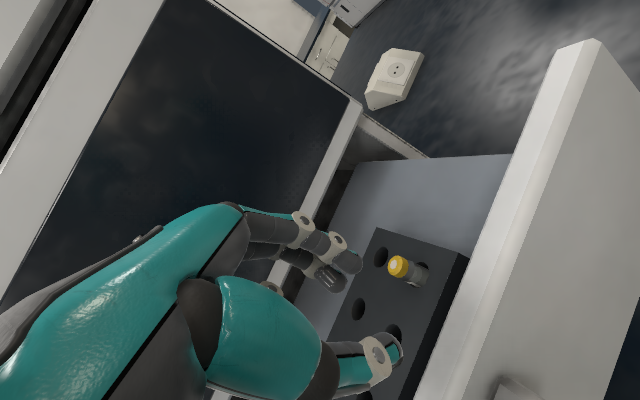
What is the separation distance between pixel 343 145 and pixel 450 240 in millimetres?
124

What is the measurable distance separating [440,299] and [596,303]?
2.56 inches

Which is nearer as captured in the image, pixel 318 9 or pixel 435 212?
pixel 435 212

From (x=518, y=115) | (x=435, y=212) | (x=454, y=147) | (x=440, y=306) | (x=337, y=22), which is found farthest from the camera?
(x=337, y=22)

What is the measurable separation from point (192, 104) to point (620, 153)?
245 mm

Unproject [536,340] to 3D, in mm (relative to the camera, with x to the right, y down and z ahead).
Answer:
(87, 56, 119)

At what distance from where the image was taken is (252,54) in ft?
0.75

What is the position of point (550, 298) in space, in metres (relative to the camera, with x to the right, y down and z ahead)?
(0.093, 0.040, 0.120)

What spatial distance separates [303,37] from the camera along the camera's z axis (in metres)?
3.78

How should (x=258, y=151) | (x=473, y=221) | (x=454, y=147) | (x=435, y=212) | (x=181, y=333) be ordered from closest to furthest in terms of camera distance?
(x=181, y=333), (x=473, y=221), (x=435, y=212), (x=258, y=151), (x=454, y=147)

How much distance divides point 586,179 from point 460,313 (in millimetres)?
76

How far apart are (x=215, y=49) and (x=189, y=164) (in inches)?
3.41

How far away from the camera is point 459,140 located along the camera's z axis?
0.61 m

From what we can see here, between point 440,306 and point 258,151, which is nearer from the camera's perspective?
point 440,306

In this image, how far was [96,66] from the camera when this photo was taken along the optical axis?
19.5cm

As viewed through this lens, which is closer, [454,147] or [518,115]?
[518,115]

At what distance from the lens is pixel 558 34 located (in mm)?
514

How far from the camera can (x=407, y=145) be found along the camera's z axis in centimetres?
31.8

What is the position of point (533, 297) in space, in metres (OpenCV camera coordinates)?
(0.083, 0.038, 0.116)

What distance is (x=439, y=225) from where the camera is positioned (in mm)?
202

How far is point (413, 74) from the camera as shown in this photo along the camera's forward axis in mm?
876

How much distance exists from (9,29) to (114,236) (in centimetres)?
13.7

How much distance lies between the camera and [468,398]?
10.7 centimetres
